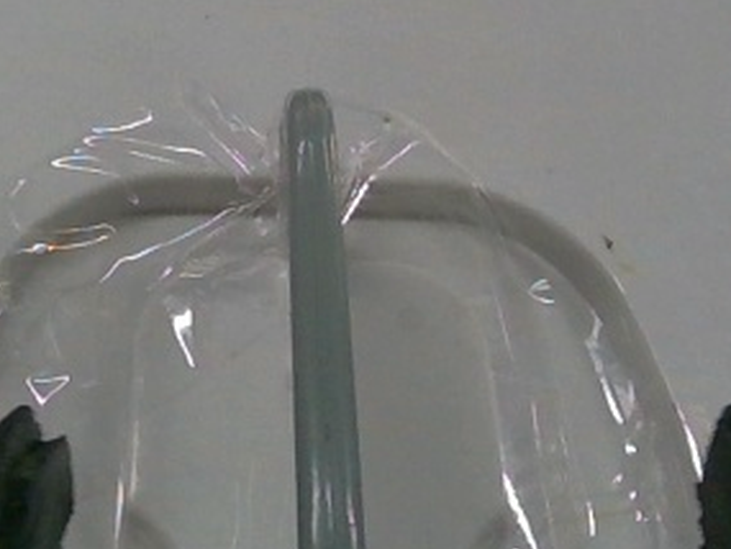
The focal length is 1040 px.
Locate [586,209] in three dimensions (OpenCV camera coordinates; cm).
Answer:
(3.3, -1.0, 16.2)

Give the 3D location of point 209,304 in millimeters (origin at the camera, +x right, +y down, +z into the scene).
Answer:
(-25, 5, 160)

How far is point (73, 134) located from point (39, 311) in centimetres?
3.6

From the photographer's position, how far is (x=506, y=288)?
15.5 cm

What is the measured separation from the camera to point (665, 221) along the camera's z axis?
0.17 m

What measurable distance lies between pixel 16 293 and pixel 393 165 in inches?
2.45

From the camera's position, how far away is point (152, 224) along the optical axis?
16.2 centimetres

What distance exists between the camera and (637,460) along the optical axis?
0.16m

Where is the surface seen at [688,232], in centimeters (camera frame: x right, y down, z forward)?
(5.2, -0.7, 17.4)

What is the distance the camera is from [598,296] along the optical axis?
0.497 feet

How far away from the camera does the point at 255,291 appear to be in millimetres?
156

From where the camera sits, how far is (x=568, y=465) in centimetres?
15.2

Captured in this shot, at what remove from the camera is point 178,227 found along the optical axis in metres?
0.16

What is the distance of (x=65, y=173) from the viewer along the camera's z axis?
0.17m

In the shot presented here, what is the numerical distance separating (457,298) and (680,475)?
40 millimetres
